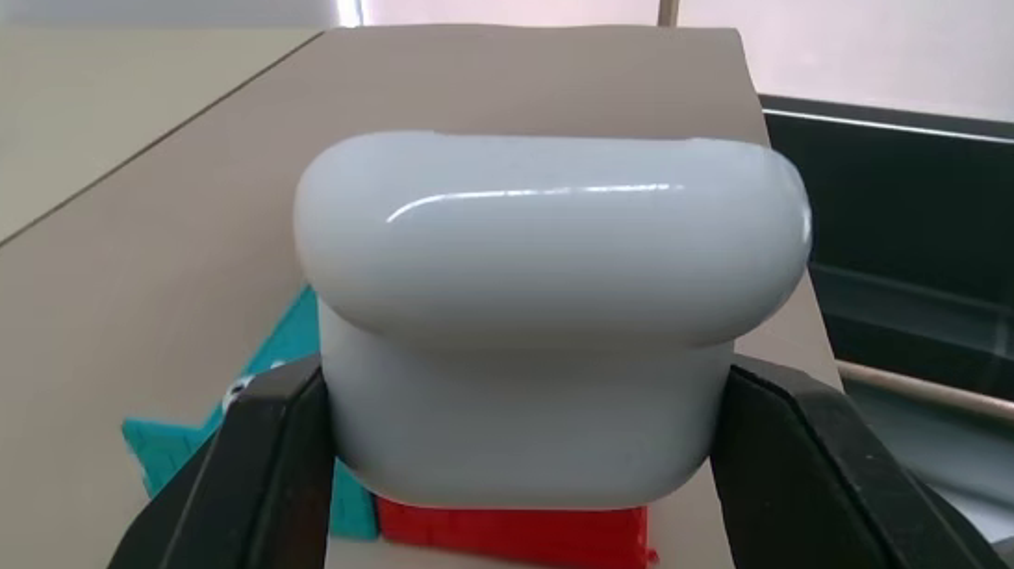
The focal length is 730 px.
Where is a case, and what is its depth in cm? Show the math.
Pixel: (547, 343)
Opposite edges: (321, 318), (759, 325)
Size in pixels = sqrt((759 - 321)^2 + (325 - 318)^2) = 438 px
Real size: about 4.8 cm
Depth = focal length * real size / size in pixels = 730 * 4.8 / 438 = 8.0 cm
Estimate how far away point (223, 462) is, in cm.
7.0
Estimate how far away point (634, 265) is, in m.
0.069
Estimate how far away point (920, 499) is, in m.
0.063
